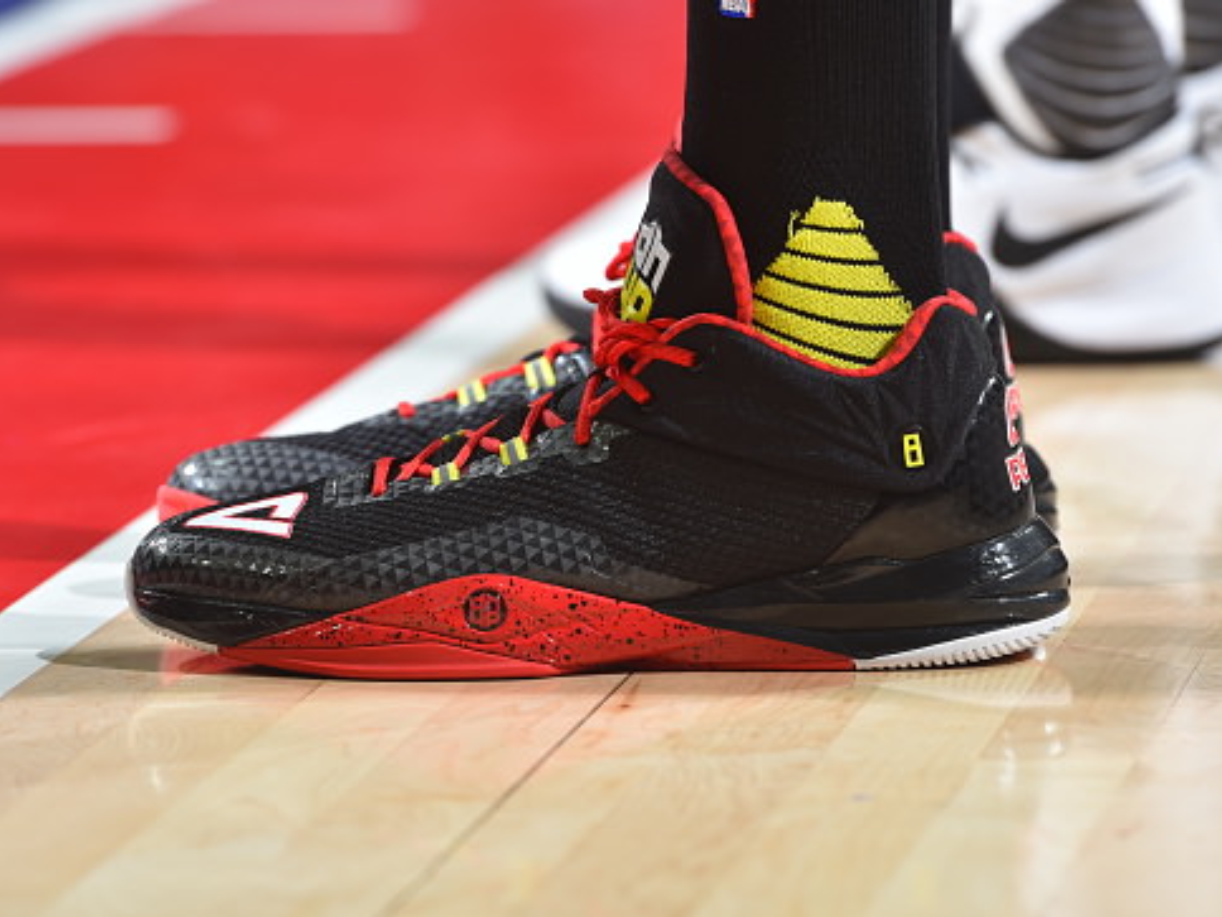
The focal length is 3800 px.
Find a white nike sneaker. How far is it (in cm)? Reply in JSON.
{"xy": [1102, 246], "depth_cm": 169.5}
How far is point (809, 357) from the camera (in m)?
1.227
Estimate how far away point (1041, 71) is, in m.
1.686
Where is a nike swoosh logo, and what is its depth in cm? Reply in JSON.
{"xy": [1061, 241], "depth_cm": 169.4}
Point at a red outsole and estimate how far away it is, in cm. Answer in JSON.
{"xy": [513, 637], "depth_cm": 124.7}
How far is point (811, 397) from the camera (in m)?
1.220
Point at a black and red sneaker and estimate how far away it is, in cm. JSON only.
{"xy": [652, 511], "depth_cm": 124.2}
